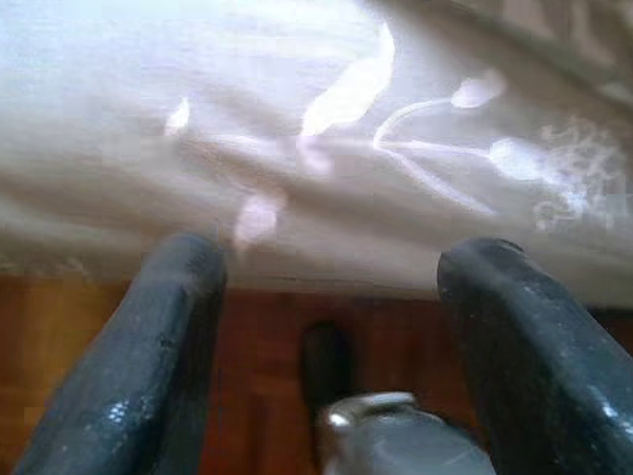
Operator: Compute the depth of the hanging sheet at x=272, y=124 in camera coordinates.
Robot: 0.223 m
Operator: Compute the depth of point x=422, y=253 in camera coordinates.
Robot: 0.245 m
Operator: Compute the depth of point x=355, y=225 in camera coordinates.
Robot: 0.238 m
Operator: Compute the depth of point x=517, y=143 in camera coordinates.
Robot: 0.230 m
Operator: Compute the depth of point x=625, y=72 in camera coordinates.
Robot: 0.217 m
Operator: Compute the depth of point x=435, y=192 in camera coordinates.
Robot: 0.230 m
